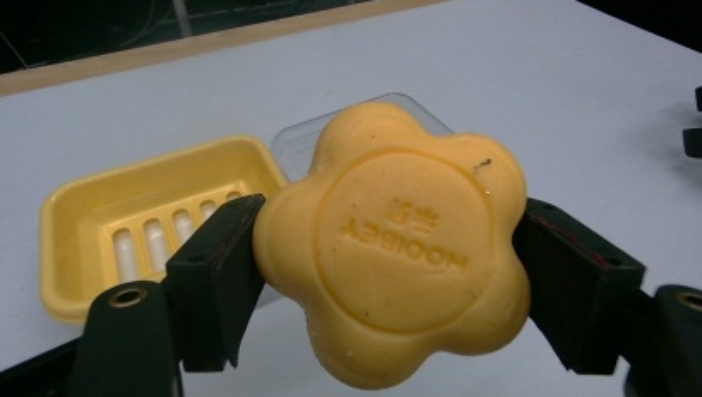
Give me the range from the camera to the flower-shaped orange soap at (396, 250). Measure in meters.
Looks like 0.076 meters.

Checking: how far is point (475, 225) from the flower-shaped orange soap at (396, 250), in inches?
That's roughly 0.7 inches.

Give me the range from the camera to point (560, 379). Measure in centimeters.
The depth is 26.2 centimeters.

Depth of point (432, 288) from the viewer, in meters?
I'd estimate 0.076 meters.

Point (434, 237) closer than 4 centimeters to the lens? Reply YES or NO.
NO

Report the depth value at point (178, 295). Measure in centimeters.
Estimated at 7.0 centimeters.

